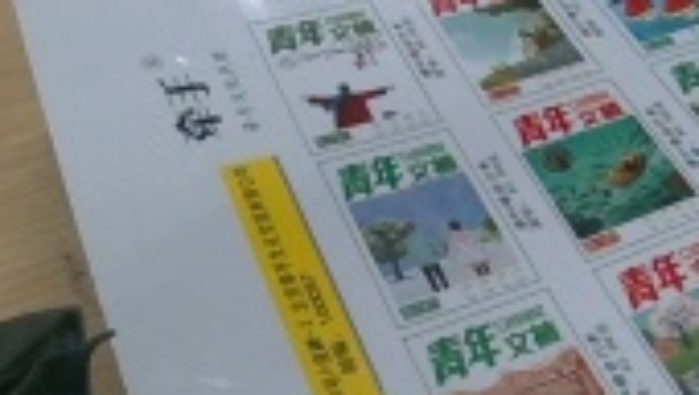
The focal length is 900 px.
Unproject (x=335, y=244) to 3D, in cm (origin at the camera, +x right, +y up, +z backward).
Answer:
(-0.2, -0.8, -14.4)

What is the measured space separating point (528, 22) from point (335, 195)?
0.057 m

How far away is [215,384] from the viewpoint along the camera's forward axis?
0.128 meters

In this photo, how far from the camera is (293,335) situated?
0.439 feet

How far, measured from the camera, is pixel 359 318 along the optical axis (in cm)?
13.6

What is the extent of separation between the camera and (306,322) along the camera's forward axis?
13.5cm

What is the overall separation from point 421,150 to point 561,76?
0.033 m

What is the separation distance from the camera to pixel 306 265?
0.465 ft

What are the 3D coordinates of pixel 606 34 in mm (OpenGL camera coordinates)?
(50, 31, -175)

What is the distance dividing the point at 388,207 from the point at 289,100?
0.095 feet

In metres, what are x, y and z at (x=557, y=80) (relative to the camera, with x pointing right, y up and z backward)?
(0.039, 0.022, -0.167)

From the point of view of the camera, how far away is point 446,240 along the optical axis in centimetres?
14.5

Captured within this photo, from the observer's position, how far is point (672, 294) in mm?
138

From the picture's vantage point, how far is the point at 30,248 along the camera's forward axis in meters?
0.171

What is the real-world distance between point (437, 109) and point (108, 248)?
6.3 cm

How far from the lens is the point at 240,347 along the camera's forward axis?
5.19 inches

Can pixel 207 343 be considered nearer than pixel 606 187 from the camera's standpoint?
Yes

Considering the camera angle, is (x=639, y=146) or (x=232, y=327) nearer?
(x=232, y=327)

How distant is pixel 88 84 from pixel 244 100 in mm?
27

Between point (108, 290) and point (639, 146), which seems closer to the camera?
point (108, 290)

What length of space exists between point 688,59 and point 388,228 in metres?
0.070
